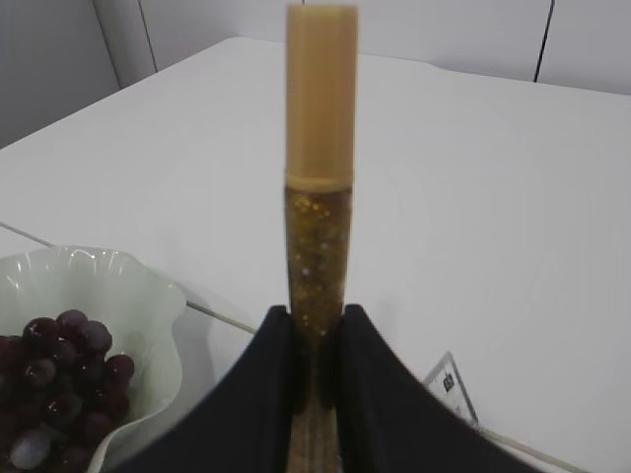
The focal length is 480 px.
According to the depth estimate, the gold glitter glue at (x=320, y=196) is 9.4cm from the camera.
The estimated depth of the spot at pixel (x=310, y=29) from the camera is 8.3cm.
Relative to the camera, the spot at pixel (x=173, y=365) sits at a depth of 29.0cm.
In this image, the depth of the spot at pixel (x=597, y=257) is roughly 40.8cm.
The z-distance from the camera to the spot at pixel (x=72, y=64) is 100.6cm.
